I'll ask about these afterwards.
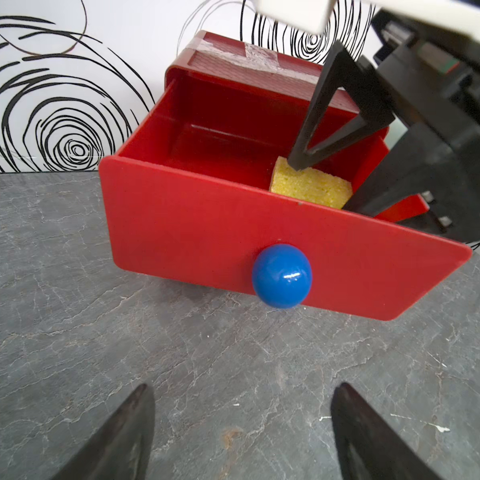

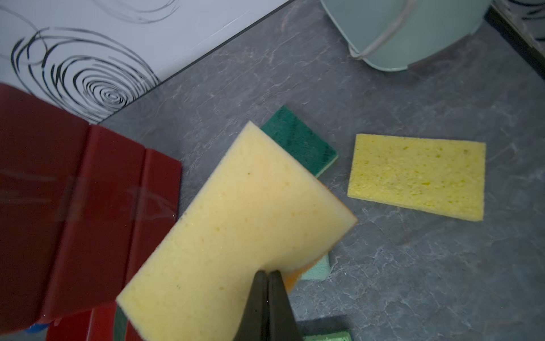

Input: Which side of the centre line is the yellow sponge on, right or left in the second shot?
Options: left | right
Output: right
